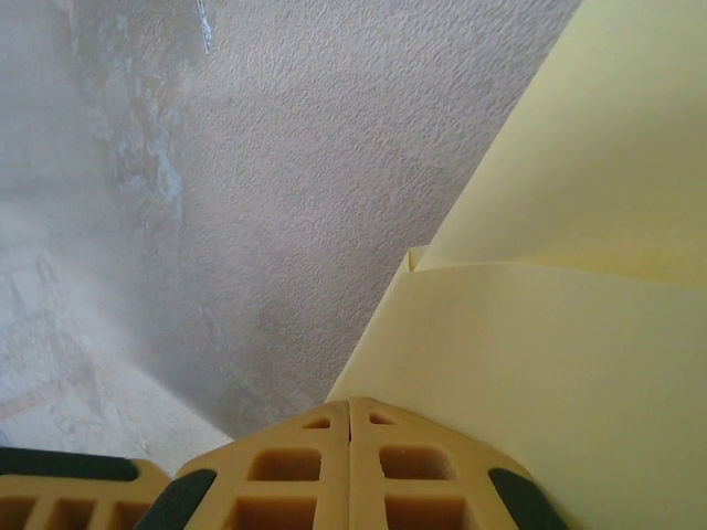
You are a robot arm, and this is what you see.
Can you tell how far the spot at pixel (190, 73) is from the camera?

around 10.1 centimeters

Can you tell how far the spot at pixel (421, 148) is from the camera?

around 6.8 centimeters

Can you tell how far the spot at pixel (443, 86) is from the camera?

around 6.3 centimeters

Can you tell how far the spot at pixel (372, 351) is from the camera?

around 8.5 centimeters

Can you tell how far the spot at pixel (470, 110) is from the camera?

around 6.2 centimeters

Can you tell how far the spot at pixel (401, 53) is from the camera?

around 6.6 centimeters

